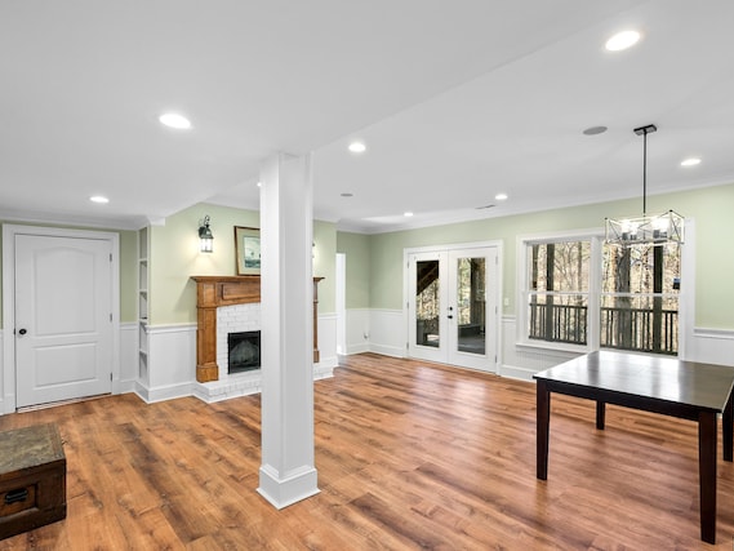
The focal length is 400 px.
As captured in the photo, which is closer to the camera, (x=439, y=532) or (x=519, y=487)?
(x=439, y=532)

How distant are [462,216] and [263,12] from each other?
539 cm

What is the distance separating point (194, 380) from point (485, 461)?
11.8 ft

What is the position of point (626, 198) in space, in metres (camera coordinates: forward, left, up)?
(4.69, -3.02, 0.90)

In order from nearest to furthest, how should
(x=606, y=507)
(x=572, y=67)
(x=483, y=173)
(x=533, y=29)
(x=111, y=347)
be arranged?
(x=533, y=29) → (x=572, y=67) → (x=606, y=507) → (x=483, y=173) → (x=111, y=347)

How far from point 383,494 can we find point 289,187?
2.11 meters

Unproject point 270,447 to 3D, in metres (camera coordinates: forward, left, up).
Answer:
(2.57, 0.63, -1.11)

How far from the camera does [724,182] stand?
4.04 metres

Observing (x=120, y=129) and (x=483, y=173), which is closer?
(x=120, y=129)

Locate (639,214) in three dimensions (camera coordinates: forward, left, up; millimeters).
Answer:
(4630, -3127, 697)

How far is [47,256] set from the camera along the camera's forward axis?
4.64 metres

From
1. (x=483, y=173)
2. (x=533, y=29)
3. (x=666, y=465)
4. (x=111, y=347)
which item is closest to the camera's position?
(x=533, y=29)

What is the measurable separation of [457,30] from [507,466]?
9.64 feet

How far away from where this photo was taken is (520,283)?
225 inches

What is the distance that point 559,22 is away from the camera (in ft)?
4.20

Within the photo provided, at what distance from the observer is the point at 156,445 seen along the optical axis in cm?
344

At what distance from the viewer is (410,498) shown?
260 cm

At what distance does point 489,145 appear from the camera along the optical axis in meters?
3.06

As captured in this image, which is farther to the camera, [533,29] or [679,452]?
[679,452]

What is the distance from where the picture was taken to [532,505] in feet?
8.26

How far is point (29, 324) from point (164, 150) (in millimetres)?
3548

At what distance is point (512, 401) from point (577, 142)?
295cm

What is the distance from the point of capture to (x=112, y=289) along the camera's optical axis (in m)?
5.02
